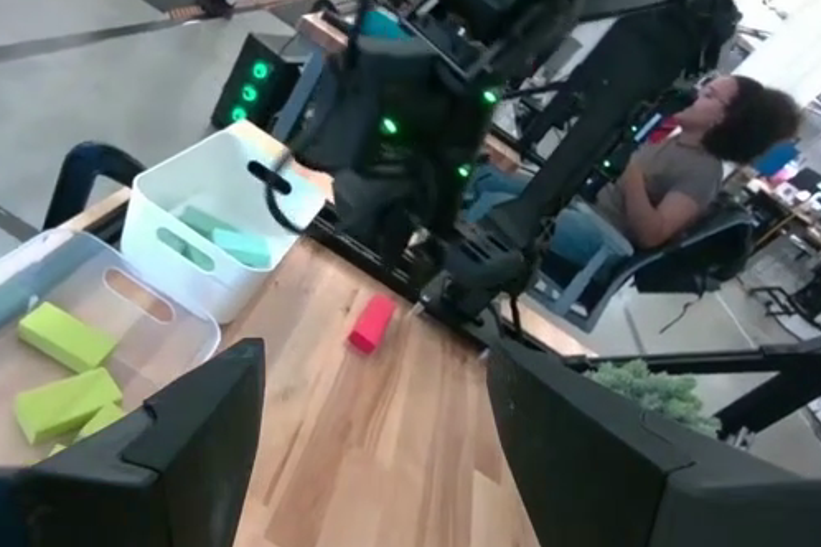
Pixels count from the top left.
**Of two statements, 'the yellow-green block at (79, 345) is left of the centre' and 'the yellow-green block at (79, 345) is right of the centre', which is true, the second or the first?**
the first

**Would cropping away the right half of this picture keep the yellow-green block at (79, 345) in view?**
yes

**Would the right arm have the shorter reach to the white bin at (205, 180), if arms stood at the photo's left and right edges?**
no

